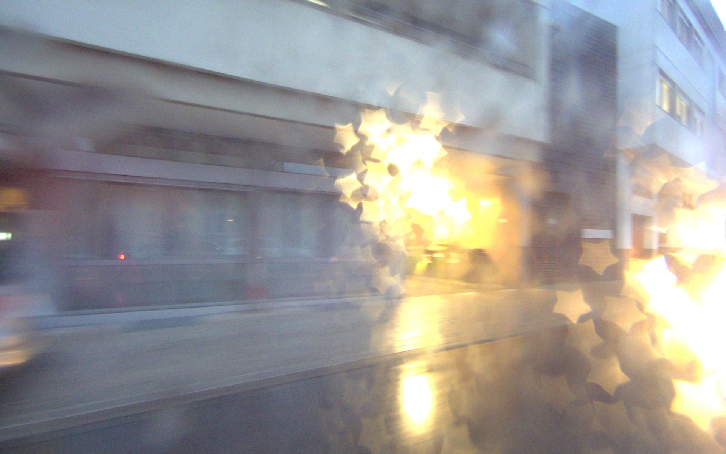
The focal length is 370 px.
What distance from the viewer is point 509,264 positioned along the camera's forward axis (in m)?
10.9

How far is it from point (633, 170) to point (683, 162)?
4.02 metres

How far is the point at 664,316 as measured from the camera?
1719 centimetres

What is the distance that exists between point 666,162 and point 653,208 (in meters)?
3.10

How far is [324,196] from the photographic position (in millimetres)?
8006

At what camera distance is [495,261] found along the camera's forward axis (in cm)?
1145

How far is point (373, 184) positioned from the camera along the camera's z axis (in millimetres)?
8073

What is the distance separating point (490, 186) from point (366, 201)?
4.97 meters

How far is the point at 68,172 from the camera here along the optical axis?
5599 millimetres

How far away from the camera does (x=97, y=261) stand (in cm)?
598

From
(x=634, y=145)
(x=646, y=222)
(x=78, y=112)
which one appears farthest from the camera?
(x=646, y=222)

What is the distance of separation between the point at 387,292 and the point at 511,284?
435 centimetres

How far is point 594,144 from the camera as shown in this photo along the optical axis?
1227cm

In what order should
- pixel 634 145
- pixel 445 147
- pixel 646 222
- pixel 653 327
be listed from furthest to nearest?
pixel 653 327 → pixel 646 222 → pixel 634 145 → pixel 445 147

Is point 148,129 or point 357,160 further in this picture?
point 357,160

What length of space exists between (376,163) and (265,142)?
2.77 m

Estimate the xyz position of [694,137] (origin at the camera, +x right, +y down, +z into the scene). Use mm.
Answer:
(13829, -3703, 15650)

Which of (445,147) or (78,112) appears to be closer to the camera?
(78,112)

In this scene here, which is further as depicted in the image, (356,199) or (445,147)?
(356,199)

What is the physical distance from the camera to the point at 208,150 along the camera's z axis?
699cm

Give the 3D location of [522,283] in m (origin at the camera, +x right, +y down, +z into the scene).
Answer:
(4.49, 1.49, 10.69)

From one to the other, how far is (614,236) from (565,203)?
266cm

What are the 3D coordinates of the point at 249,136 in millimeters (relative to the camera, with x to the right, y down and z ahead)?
(-2171, -1668, 6960)
